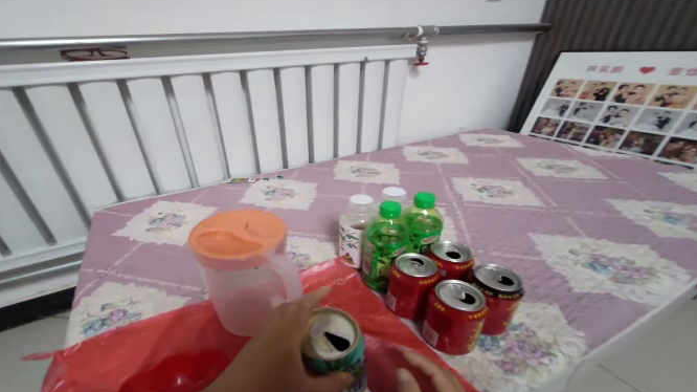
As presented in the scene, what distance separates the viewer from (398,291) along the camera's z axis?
0.506 meters

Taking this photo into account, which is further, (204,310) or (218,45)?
(218,45)

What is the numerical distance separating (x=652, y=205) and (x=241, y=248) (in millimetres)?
953

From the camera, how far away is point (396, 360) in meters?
0.479

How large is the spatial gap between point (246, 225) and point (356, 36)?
2.912 feet

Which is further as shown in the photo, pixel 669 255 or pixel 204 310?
pixel 669 255

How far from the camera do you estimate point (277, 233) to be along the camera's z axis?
41.8 cm

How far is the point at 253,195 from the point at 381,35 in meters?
0.773

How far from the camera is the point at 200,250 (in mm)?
387

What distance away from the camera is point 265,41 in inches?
33.06

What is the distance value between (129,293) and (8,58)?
0.689 m

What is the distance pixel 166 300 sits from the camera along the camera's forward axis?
537mm

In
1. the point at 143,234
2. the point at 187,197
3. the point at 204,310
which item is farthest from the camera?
the point at 187,197

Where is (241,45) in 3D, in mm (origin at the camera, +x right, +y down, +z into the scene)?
(-289, -541, 797)

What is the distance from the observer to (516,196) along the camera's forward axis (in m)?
0.911

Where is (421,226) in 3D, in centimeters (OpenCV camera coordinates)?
(11.5, 6.3, 58.6)

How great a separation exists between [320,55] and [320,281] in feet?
2.541

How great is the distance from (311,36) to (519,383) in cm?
103.5

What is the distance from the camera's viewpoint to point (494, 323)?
1.664 ft

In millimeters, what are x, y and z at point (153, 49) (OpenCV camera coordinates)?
(-476, -474, 688)

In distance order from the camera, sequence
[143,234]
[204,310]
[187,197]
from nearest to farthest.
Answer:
[204,310] < [143,234] < [187,197]

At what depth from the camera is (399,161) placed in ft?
3.684

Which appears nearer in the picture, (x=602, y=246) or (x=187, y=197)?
(x=602, y=246)
